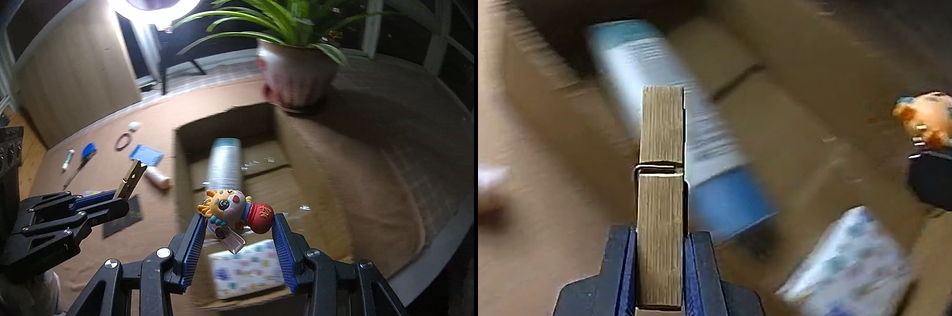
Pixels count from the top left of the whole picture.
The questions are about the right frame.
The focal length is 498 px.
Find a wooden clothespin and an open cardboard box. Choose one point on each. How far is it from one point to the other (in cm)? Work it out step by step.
Wooden clothespin: pixel (661, 184), depth ≈ 12.4 cm
Open cardboard box: pixel (536, 54), depth ≈ 21.5 cm
Offset across the image ≈ 7.0 cm
Depth offset = 21.5 − 12.4 = 9.1 cm
Total distance = √(offset across the image² + depth offset²) = √(7.0² + 9.1²) = 11.5 cm
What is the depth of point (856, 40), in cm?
29.3
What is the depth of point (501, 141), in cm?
25.3
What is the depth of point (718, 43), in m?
0.34
